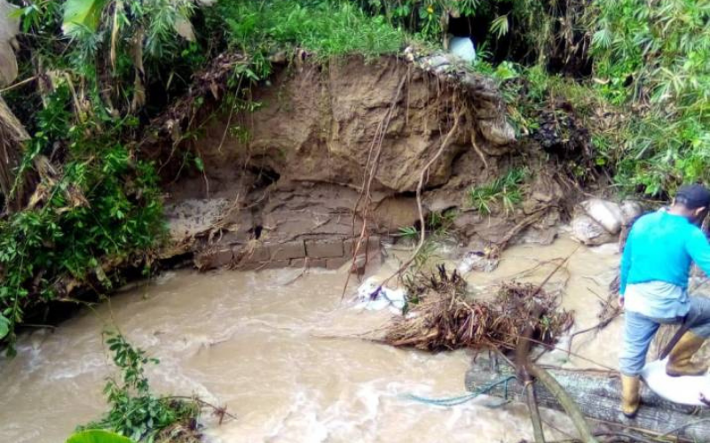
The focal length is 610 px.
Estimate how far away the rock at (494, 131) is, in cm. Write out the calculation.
Edges: (480, 131), (515, 131)
Physical span ≈ 34.5 cm
Span in pixels = 515 − 480 = 35 px
Depth = focal length × physical span ÷ span in pixels = 610 × 34.5 ÷ 35 = 601.3 cm
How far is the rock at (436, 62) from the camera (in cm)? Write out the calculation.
Edges: (425, 63), (449, 58)
Physical span ≈ 23.3 cm
Span in pixels = √((449 − 425)² + (63 − 58)²) = 25 px
Depth = focal length × physical span ÷ span in pixels = 610 × 23.3 ÷ 25 = 568.5 cm
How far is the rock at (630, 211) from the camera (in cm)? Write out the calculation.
Edges: (628, 199), (628, 226)
Physical span ≈ 26.1 cm
Span in pixels = 226 − 199 = 27 px
Depth = focal length × physical span ÷ span in pixels = 610 × 26.1 ÷ 27 = 589.7 cm
